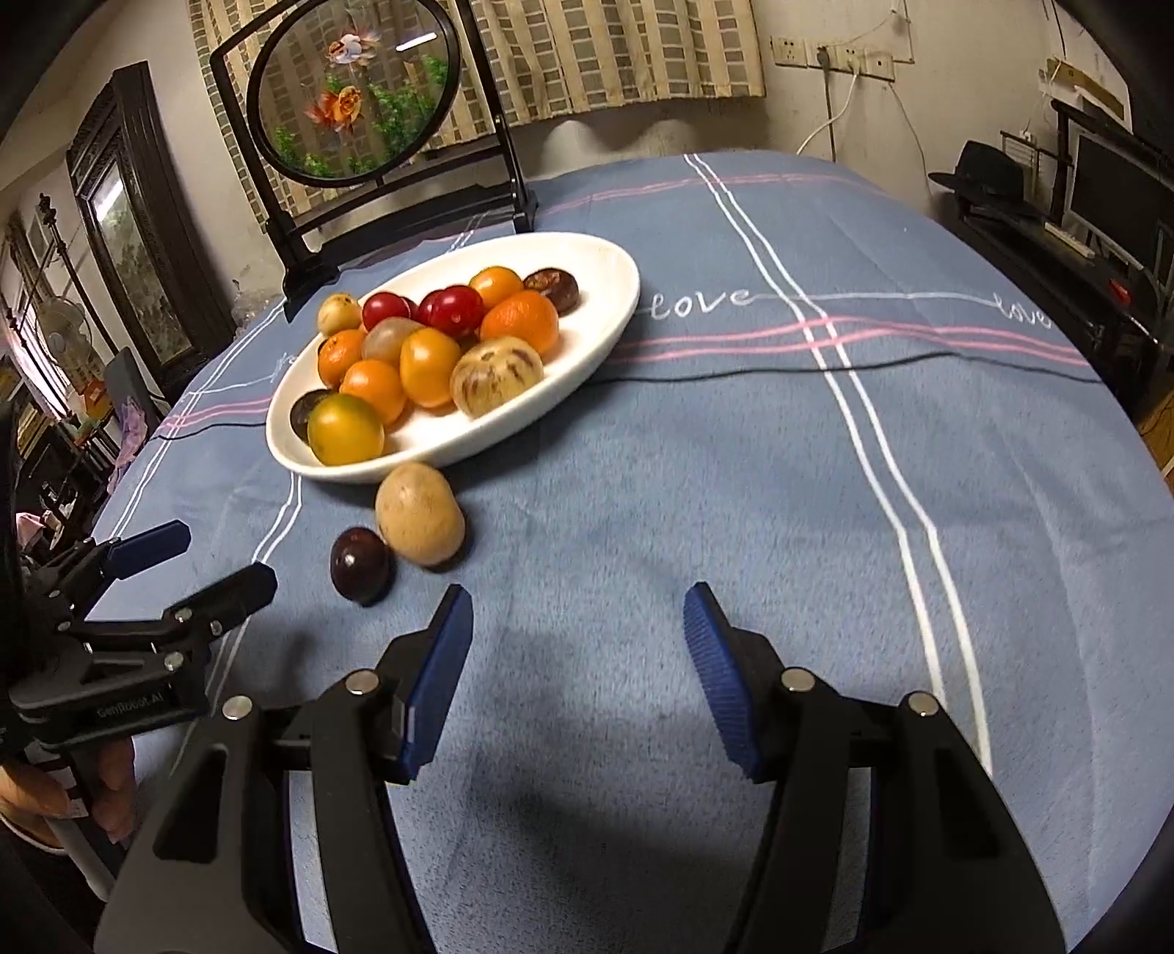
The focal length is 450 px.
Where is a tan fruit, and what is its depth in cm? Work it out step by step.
Location: (499, 369)
Opposite edges: (453, 397), (533, 348)
Span in the image = sqrt((533 - 453)^2 + (397 - 348)^2) = 94 px
Real span: about 4.3 cm
Depth = focal length * real span / span in the image = 450 * 4.3 / 94 = 20.6 cm
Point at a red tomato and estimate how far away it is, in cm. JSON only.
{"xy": [454, 310], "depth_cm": 22.3}
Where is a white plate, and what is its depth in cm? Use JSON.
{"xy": [605, 269], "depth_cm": 27.1}
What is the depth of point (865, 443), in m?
0.164
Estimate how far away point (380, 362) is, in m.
0.227
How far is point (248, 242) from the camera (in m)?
1.075
